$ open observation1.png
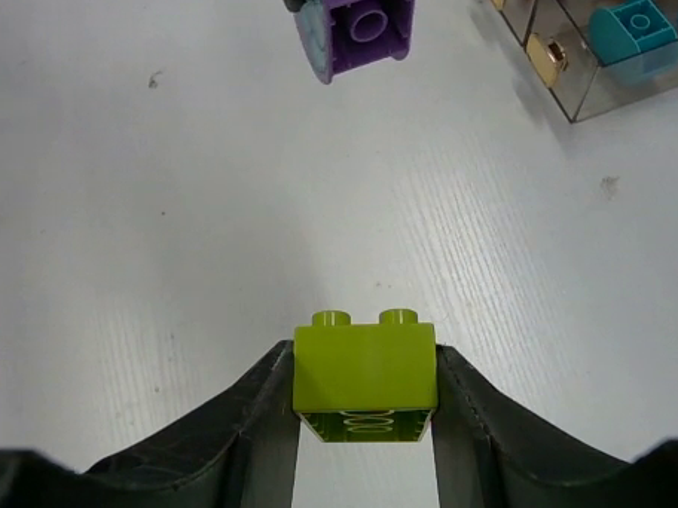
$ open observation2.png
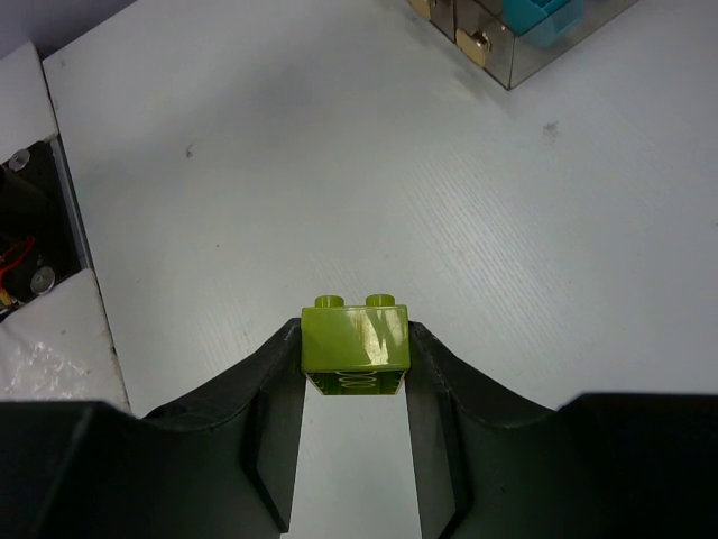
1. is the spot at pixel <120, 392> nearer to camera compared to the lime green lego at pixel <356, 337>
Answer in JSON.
{"value": false}
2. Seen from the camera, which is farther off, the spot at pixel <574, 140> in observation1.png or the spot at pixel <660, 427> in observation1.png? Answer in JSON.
{"value": "spot at pixel <574, 140> in observation1.png"}
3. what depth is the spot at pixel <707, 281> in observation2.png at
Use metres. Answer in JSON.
{"value_m": 0.309}
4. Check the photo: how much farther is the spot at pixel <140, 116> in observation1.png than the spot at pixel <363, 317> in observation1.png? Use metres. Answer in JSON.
{"value_m": 0.083}
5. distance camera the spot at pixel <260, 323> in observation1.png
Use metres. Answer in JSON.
{"value_m": 0.385}
